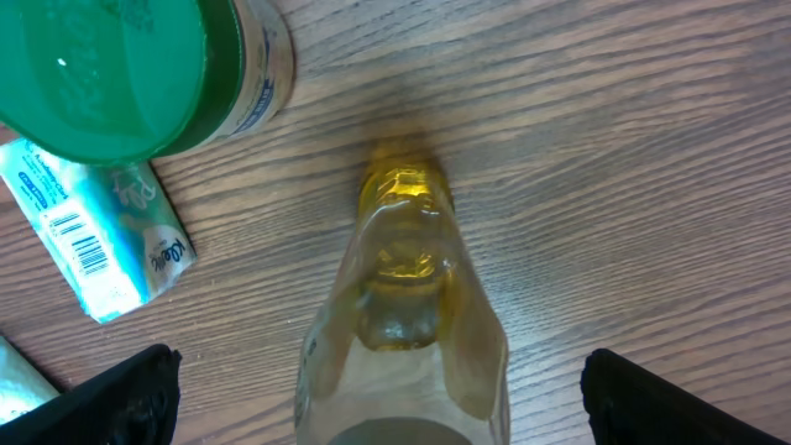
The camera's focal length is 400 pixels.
[request] The gripper must shift which way to line up with the jar, left or right?
[reply] Confirmed: left.
[request] What's the distance to the jar from the camera position?
[reply] Its depth is about 4.0in.
